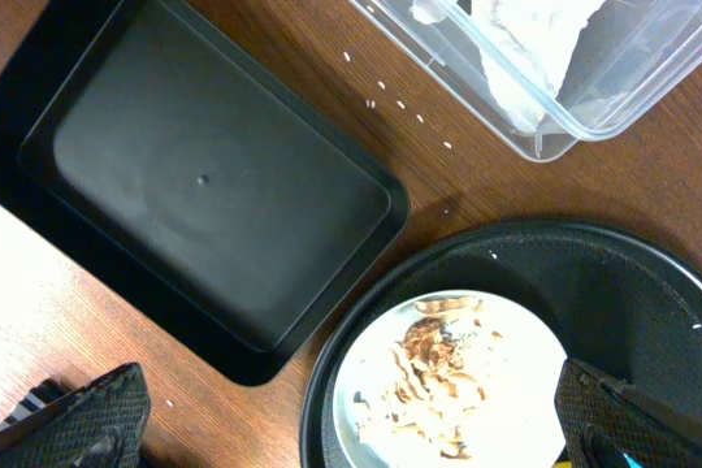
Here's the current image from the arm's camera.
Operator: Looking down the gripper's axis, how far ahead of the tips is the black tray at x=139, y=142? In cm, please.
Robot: Looks like 24.9 centimeters.
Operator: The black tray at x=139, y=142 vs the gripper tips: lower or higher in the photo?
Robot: In the photo, the black tray at x=139, y=142 appears higher than the gripper tips.
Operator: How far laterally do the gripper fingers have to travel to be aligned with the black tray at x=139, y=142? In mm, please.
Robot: It comes to 165 millimeters left.
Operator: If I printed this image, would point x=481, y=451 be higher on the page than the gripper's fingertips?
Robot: No.
